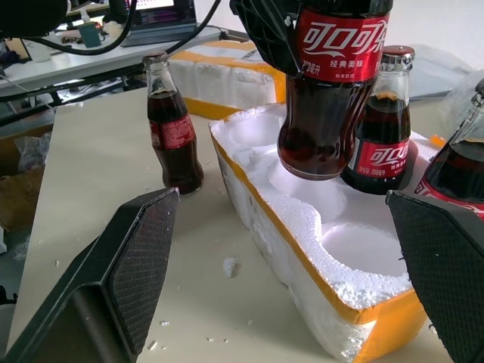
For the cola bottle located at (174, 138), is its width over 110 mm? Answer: no
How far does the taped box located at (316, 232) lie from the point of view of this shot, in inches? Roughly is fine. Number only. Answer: 8
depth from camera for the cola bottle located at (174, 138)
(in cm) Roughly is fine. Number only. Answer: 35
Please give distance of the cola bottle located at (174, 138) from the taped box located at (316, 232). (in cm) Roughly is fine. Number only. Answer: 21
